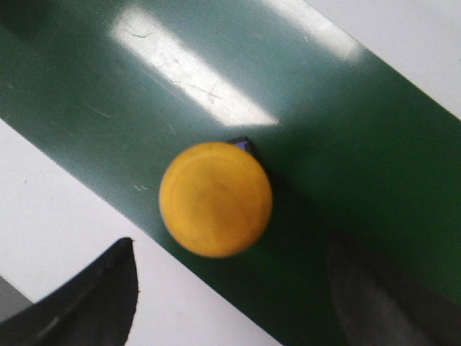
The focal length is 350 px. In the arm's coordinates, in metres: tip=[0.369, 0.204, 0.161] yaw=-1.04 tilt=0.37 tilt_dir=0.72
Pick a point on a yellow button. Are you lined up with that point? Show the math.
Yellow button: pixel (217, 198)
Where the gripper would land: (235, 258)
Offset right in the picture ~ -0.005 m
Offset up in the picture ~ 0.021 m
Picture right, in the arm's axes = (cos(yaw), sin(yaw)) = (cos(-1.04), sin(-1.04)) = (0.506, -0.862)
Picture up, in the arm's axes = (-sin(yaw), cos(yaw)) = (0.862, 0.506)
Move = offset right * picture right + offset up * picture up = -0.005 * (0.506, -0.862) + 0.021 * (0.862, 0.506) = (0.016, 0.015) m
New position = tip + move = (0.369, 0.204) + (0.016, 0.015) = (0.385, 0.219) m
Distance to move = sqrt(0.016**2 + 0.015**2) = 0.022 m
Lined up (within 0.02 m)? 0.022 >= 0.02, so no
